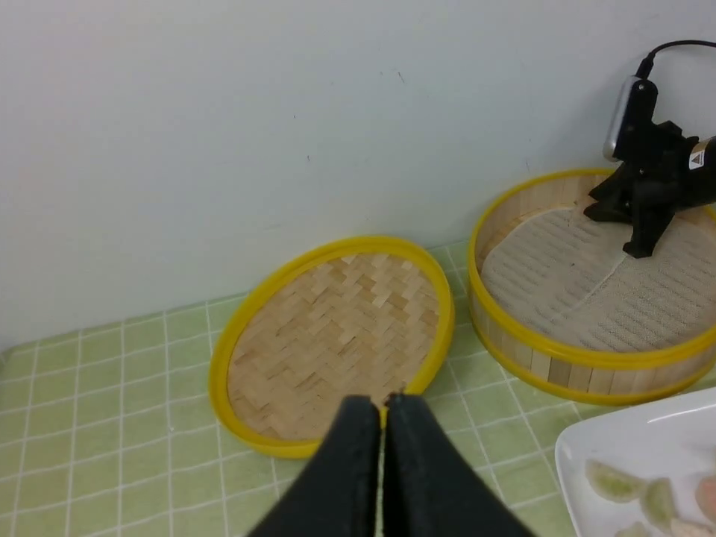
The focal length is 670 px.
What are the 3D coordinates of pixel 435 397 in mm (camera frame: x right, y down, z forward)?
(74, 125, 646)

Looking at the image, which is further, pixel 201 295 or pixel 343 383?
pixel 201 295

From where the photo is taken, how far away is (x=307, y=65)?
1.959ft

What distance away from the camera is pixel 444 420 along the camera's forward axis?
62.8 centimetres

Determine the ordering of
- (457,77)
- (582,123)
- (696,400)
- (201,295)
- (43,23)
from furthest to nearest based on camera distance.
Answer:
1. (201,295)
2. (582,123)
3. (457,77)
4. (696,400)
5. (43,23)

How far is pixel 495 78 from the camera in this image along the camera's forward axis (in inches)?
25.37

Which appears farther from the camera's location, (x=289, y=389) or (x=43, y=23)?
(x=289, y=389)

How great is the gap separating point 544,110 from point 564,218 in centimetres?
12.4

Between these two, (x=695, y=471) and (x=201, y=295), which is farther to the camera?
(x=201, y=295)

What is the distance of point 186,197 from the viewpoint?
671 mm

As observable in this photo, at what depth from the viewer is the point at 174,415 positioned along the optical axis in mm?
673

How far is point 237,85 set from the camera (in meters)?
0.60

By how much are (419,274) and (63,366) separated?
1.305ft

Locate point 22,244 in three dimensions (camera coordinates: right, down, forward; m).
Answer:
(-0.331, -0.024, 0.672)

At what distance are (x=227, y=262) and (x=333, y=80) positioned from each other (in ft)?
0.79

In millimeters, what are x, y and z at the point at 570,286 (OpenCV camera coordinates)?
(211, 18, 668)

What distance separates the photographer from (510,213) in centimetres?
72.5

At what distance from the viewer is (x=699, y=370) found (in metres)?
0.60

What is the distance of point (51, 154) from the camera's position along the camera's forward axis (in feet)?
2.00

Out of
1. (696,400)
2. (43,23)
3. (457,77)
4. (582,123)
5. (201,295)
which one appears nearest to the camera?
(43,23)

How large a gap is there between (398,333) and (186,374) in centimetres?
23.2

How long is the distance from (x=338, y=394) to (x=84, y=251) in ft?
0.99

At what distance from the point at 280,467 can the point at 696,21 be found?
0.57 metres
